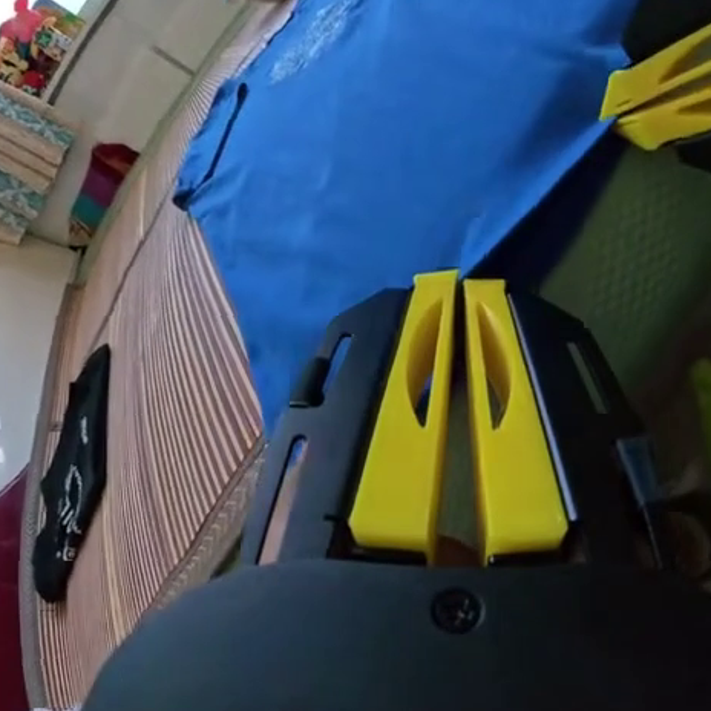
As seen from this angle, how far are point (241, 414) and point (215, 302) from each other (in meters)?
0.17

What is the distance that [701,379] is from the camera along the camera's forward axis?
24.7cm

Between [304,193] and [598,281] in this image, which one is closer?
[598,281]

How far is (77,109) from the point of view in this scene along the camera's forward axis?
6.513ft

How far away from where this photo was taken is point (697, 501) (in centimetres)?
56.3

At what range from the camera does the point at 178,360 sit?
53.5 cm

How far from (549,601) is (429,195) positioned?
28.0 cm

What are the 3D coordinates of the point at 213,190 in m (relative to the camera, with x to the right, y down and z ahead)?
(-0.218, -0.233, 0.599)

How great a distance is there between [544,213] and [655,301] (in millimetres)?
105

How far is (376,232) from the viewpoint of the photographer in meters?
0.31

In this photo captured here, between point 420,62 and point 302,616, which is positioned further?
point 420,62

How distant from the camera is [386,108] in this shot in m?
0.35

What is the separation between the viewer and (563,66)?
0.728 feet

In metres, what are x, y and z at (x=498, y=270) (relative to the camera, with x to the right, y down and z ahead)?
(0.087, -0.051, 0.249)

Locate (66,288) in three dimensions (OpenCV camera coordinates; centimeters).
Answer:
(-164.1, -29.8, 215.9)

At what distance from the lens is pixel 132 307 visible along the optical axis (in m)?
0.87

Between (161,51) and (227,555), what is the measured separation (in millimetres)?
2576

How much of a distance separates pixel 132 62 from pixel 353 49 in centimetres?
229.0

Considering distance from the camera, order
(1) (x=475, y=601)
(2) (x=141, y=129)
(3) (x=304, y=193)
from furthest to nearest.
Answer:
(2) (x=141, y=129), (3) (x=304, y=193), (1) (x=475, y=601)

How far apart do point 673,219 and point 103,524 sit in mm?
842

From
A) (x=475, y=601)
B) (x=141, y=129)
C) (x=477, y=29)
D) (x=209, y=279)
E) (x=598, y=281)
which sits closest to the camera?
(x=475, y=601)

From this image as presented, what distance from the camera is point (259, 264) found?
421 millimetres

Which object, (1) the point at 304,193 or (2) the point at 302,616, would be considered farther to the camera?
(1) the point at 304,193
